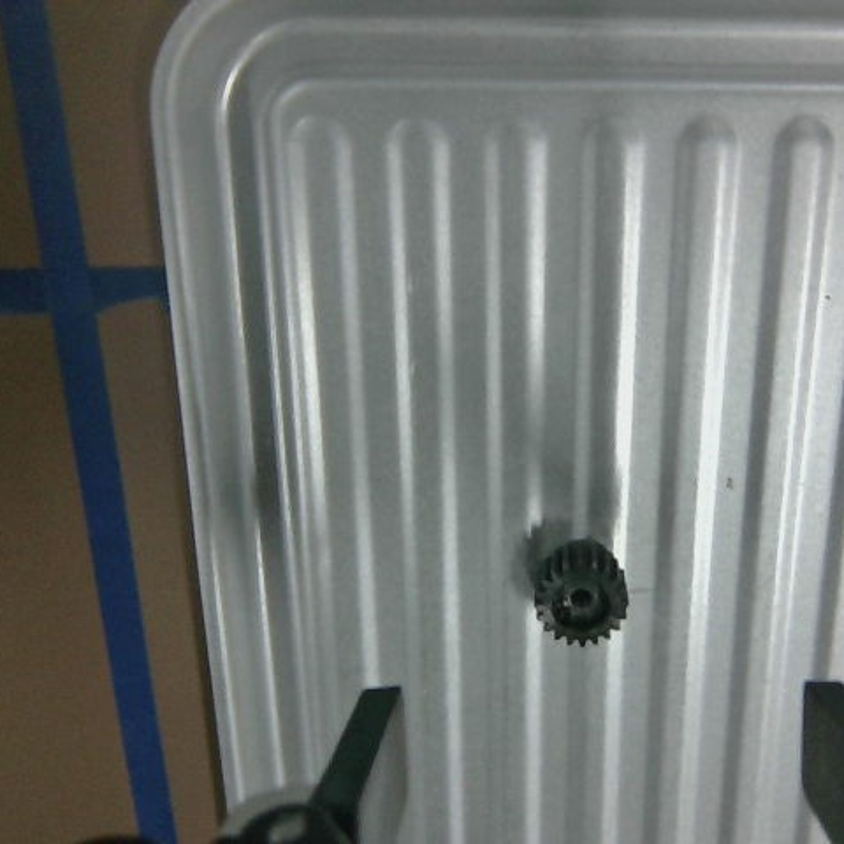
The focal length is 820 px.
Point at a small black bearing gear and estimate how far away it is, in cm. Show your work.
Pixel: (581, 581)
Opposite edges: (567, 544), (592, 643)
Apparent size = √((592 - 567)² + (643 - 544)²) = 102 px
Actual size ≈ 2.3 cm
Depth = focal length · actual size / apparent size = 820 · 2.3 / 102 = 18.5 cm
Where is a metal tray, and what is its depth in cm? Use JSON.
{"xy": [718, 291], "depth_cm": 17.9}
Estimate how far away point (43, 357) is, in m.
0.182
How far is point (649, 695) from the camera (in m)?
0.205
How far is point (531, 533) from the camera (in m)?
0.194
